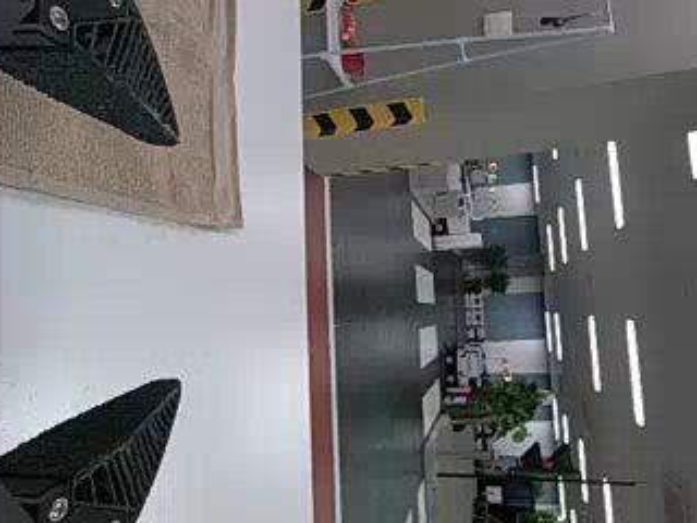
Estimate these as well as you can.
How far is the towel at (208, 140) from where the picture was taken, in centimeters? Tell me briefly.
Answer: Approximately 44cm.
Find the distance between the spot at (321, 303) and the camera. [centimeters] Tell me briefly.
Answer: That's 305cm.
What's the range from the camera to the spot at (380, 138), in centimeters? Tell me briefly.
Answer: Looks like 247cm.
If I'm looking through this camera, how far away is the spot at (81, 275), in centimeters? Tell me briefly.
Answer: 31cm, roughly.
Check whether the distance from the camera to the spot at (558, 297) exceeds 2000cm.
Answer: no
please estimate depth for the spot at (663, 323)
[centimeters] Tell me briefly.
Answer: Maybe 472cm.
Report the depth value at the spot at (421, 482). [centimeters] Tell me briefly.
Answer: 593cm, roughly.
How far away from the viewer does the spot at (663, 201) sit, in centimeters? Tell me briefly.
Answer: Close to 447cm.
